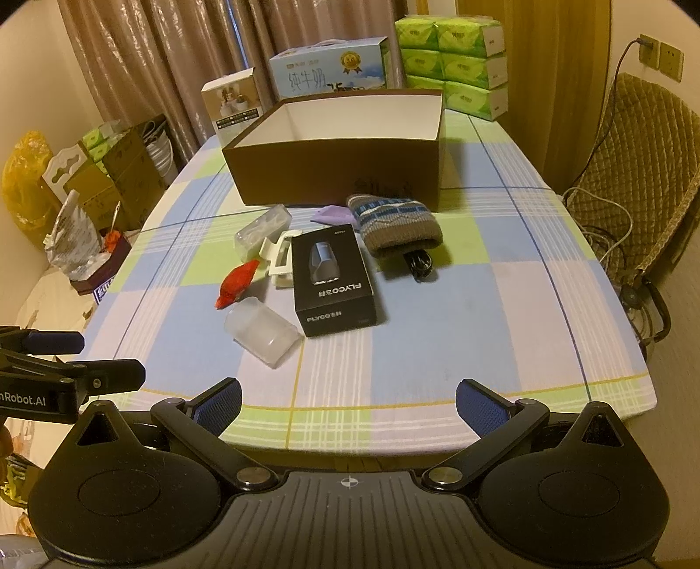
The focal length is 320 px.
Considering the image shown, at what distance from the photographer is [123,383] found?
149mm

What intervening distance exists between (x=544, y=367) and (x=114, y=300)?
0.633 meters

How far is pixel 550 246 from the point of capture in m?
0.382

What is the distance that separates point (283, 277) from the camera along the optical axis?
1.303 feet

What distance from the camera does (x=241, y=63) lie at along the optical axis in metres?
1.240

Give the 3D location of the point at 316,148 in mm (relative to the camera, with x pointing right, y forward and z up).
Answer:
(-47, 425, 218)

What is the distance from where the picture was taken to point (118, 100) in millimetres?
1328

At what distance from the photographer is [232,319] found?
14.28 inches

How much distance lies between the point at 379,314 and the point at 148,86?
1.877 metres

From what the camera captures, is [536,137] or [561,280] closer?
[561,280]

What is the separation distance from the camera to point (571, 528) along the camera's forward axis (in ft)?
0.116

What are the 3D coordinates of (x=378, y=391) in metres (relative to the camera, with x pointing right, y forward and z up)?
(0.028, 0.303, -0.084)

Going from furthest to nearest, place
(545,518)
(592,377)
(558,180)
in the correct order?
1. (558,180)
2. (592,377)
3. (545,518)

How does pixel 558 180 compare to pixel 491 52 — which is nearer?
pixel 491 52

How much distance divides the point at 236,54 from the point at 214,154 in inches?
37.57

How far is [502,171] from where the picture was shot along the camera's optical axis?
1.654ft

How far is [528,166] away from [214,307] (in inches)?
22.88

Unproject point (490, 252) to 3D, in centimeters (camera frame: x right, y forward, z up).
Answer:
(18.1, 39.2, 6.5)

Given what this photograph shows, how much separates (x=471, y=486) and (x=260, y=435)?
27.5 centimetres

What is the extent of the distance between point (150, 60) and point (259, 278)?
168.2 cm

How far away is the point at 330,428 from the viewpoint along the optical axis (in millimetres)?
285

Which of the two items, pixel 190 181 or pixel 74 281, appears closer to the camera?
pixel 190 181

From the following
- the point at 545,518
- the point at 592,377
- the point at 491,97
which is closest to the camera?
the point at 545,518
